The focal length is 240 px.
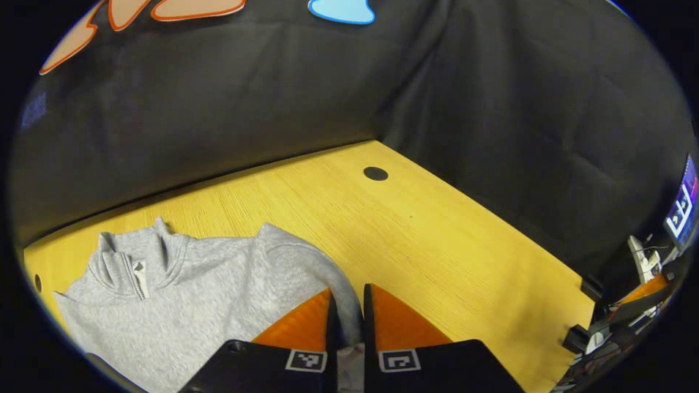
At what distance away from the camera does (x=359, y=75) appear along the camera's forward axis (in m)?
0.37

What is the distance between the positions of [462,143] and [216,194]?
19.65 inches

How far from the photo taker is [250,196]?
0.33 metres

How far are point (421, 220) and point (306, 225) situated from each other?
0.18 m

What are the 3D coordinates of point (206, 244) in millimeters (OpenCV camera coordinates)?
(-167, 64, 233)

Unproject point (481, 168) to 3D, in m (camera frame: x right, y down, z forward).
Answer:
(0.296, -0.070, 0.463)

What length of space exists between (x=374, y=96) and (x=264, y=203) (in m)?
0.31

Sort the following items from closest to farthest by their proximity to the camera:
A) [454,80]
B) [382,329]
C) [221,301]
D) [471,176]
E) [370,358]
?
[370,358], [382,329], [221,301], [454,80], [471,176]

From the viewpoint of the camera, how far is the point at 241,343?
0.07 m

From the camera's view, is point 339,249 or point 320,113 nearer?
point 339,249

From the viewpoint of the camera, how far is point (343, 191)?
38.4 centimetres

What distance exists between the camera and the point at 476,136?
438 millimetres

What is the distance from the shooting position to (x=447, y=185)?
0.46 metres

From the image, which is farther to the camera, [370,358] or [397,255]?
[397,255]

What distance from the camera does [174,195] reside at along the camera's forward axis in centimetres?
30.0

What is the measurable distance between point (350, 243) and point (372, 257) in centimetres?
3.5

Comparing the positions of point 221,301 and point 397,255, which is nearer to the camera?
point 221,301

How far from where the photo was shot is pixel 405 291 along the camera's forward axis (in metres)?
0.25

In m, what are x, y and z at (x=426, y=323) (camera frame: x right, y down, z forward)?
(0.036, 0.069, 0.092)

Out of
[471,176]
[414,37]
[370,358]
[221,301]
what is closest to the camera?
[370,358]

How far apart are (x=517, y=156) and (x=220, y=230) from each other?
1.788ft

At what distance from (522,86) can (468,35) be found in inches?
6.75

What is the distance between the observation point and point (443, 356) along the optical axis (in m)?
0.06
